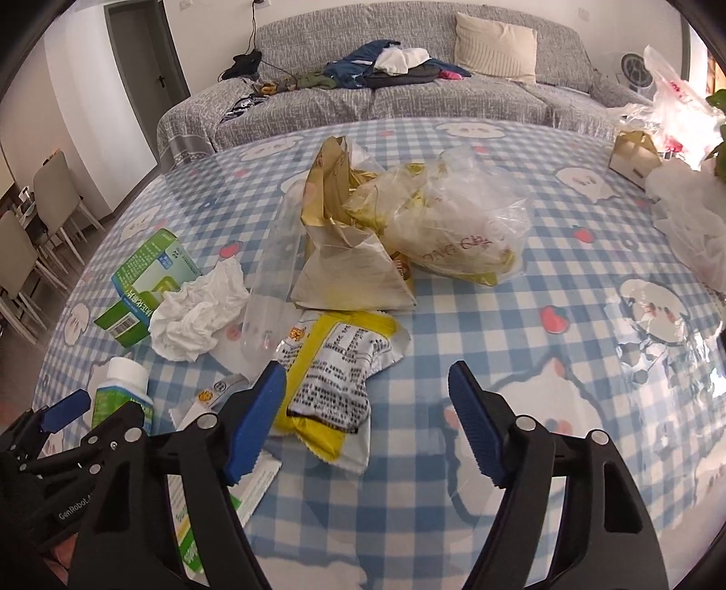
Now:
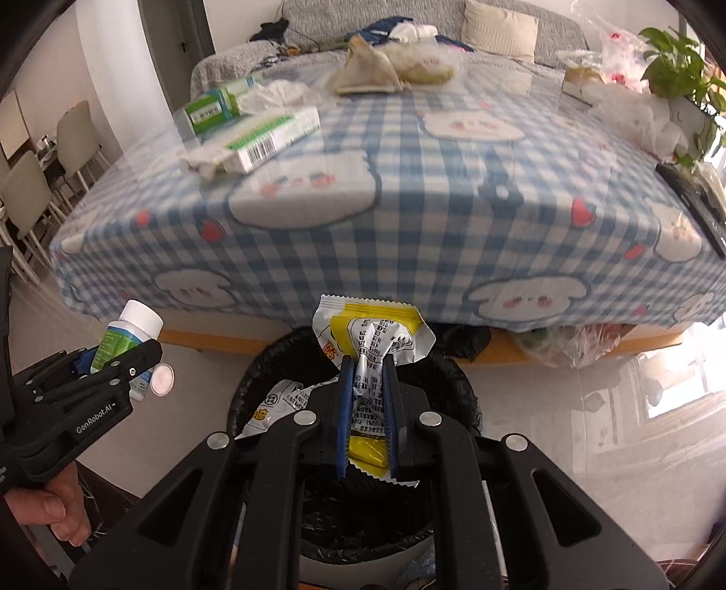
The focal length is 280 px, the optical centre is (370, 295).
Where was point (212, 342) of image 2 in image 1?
hidden
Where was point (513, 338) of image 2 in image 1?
hidden
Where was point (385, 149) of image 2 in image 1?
[392, 567]
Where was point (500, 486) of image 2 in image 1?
on the gripper
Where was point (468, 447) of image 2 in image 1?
on the gripper
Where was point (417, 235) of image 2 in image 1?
out of view
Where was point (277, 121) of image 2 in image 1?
hidden
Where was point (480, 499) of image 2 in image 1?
on the gripper
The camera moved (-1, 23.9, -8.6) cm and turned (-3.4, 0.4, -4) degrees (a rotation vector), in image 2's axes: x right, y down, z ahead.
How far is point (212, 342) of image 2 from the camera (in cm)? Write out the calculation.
Same point in image 1: hidden, so can't triangulate
Depth: about 44.9 cm
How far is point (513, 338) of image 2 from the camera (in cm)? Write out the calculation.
Same point in image 1: hidden, so can't triangulate
Depth: about 38.8 cm
